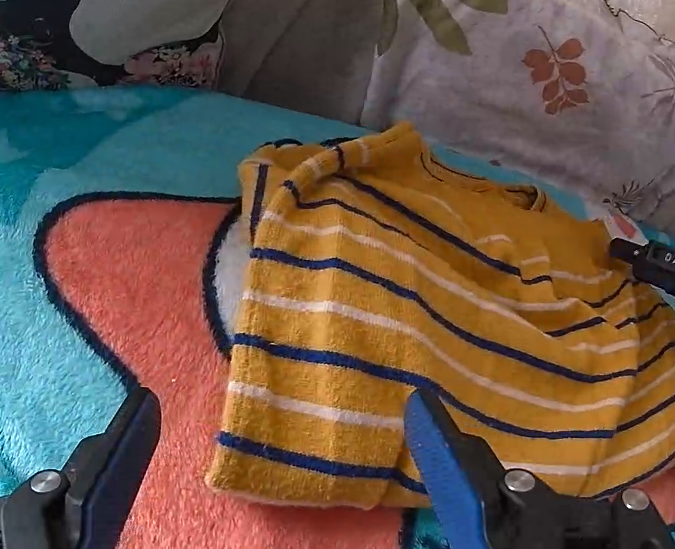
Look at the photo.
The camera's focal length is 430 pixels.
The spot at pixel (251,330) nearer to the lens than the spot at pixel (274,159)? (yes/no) Yes
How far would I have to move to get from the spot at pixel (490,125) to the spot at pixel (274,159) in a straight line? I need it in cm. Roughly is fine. 23 cm
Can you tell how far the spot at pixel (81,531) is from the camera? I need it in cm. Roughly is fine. 6 cm
